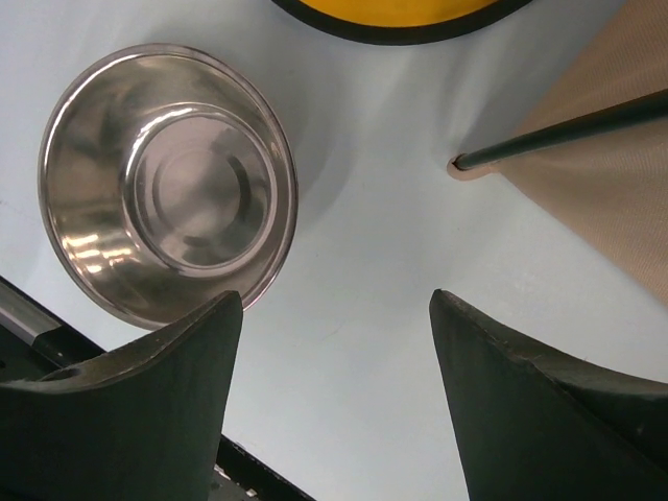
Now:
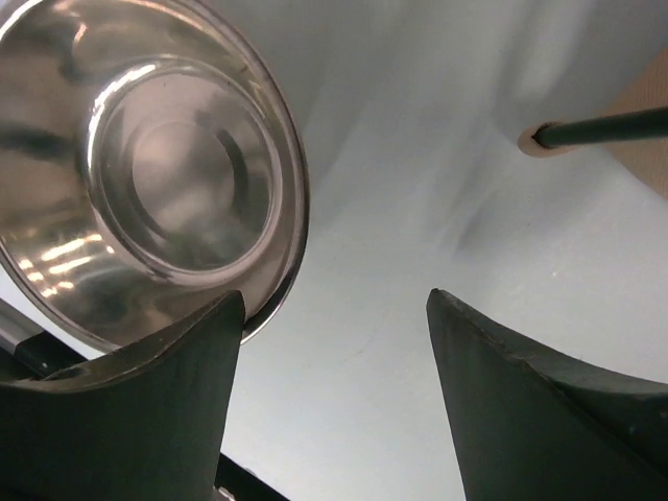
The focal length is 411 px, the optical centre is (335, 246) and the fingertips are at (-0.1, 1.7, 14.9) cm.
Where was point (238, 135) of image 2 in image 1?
[244, 160]
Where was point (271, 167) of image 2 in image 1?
[268, 183]
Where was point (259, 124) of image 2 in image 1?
[260, 151]
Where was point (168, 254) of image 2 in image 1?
[181, 252]
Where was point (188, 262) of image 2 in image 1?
[197, 259]
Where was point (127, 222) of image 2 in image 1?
[153, 225]
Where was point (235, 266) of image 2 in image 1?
[235, 262]
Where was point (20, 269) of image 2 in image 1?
[63, 248]
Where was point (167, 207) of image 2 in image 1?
[183, 214]
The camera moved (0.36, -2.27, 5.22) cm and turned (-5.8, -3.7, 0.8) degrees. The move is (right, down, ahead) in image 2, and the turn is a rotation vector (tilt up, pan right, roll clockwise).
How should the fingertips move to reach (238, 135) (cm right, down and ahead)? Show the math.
Match in image 1: (244, 160)
Lens distortion: small
Corrected for the turn = (244, 160) rotated by (5.8, 3.7, -0.8) degrees = (268, 118)
Shift in x = 268 - 238 = 30 px
Pixels from centre = 268 - 335 = -67 px
Depth = (focal length * move right - pixels from centre * move ahead) / shift = (411 * 0.36 - (-67) * 5.22) / 30 = (147.96 - (-349.74)) / 30 = 497.7 / 30 = 16.6 cm
Right of the camera = (x - centre x) * depth / focal length = (238 - 335) * 16.6 / 411 = -3.9 cm
Down from the camera = (y - centre y) * depth / focal length = (135 - 246) * 16.6 / 411 = -4.5 cm
From the fingertips = (right, down, depth) - fingertips = (-3.9, -4.5, 16.6) - (-0.1, 1.7, 14.9) = (-3.8, -6.2, 1.7) cm
If I closed now, would that point be between the fingertips? no
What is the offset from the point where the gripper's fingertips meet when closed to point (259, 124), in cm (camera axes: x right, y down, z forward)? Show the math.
Match in image 1: (260, 151)
Lens distortion: small
Corrected for the turn = (260, 151) rotated by (5.8, 3.7, -0.8) degrees = (284, 108)
Shift in x = 284 - 259 = 25 px
Pixels from centre = 284 - 335 = -51 px
Depth = (focal length * move right - pixels from centre * move ahead) / shift = (411 * 0.36 - (-51) * 5.22) / 25 = (147.96 - (-266.22)) / 25 = 414.18 / 25 = 16.6 cm
Right of the camera = (x - centre x) * depth / focal length = (259 - 335) * 16.6 / 411 = -3.1 cm
Down from the camera = (y - centre y) * depth / focal length = (124 - 246) * 16.6 / 411 = -4.9 cm
From the fingertips = (right, down, depth) - fingertips = (-3.1, -4.9, 16.6) - (-0.1, 1.7, 14.9) = (-3.0, -6.6, 1.7) cm
If I closed now, would that point be between the fingertips? no
